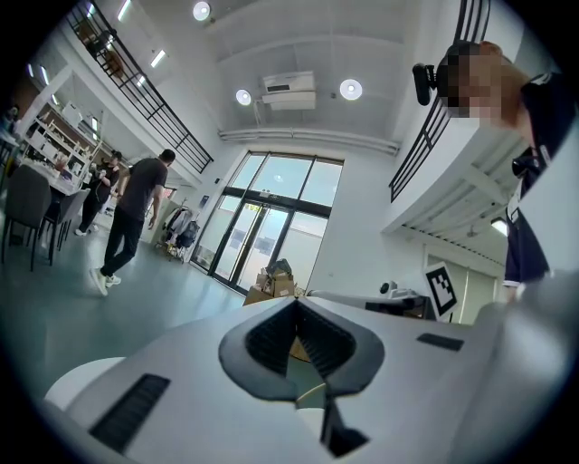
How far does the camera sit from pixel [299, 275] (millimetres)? 2968mm
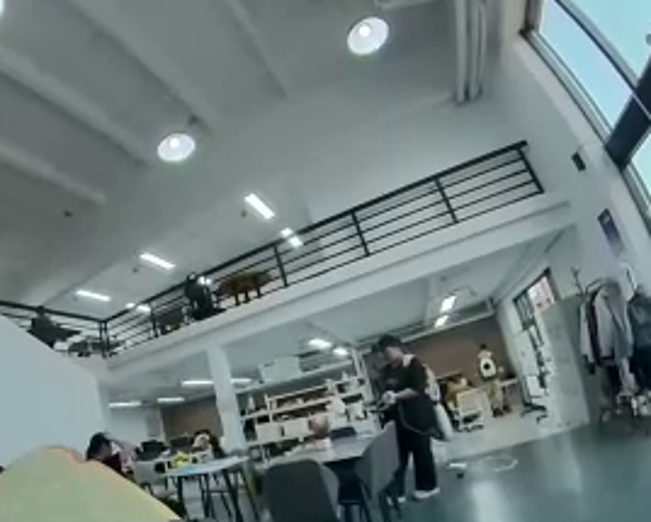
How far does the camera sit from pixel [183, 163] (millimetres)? 6335mm
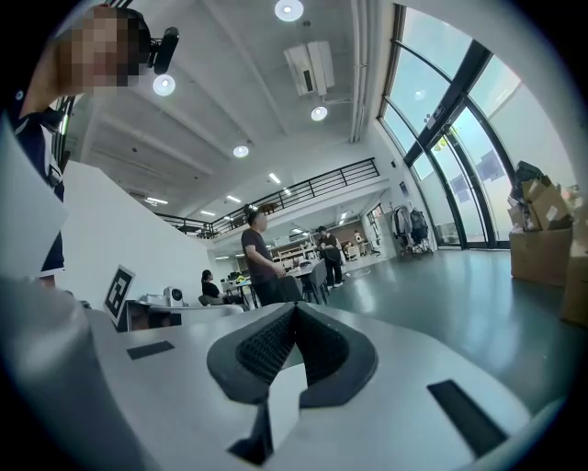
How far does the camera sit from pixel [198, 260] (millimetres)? 3534mm
